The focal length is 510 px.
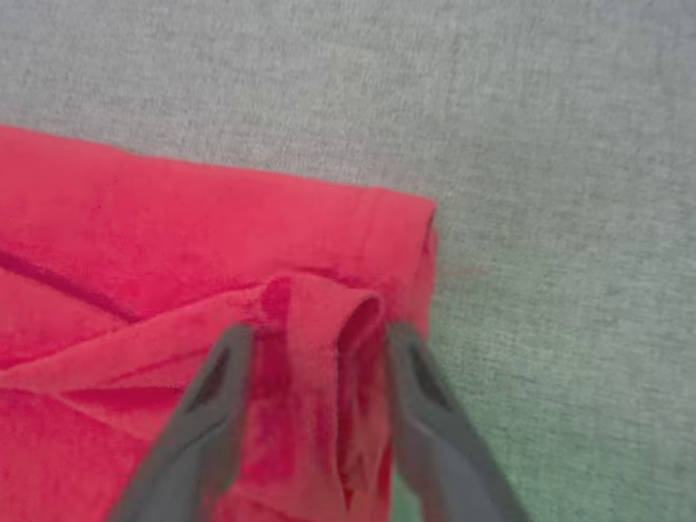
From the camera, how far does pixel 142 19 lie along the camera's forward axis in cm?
16.2

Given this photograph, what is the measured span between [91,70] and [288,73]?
6.6 centimetres

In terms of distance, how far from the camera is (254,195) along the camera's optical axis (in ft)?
0.45

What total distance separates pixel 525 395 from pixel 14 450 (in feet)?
0.44

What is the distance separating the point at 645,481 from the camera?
4.63 inches

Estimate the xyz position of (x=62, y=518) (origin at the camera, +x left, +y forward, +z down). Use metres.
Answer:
(0.074, 0.127, 0.067)

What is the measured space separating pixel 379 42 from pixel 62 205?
0.11 metres

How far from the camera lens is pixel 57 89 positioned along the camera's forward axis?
15.7 cm

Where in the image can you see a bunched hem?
[316,374]

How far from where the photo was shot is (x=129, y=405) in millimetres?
125

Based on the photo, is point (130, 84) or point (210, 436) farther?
point (130, 84)

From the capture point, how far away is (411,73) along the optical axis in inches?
5.94

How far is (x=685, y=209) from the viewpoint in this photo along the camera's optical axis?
0.442ft

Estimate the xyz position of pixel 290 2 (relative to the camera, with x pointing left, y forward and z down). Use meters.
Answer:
(0.018, 0.161, -0.084)

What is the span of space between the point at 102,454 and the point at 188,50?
0.402 ft

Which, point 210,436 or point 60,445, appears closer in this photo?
point 210,436

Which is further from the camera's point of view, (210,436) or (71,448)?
(71,448)

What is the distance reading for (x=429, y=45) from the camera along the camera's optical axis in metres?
0.15
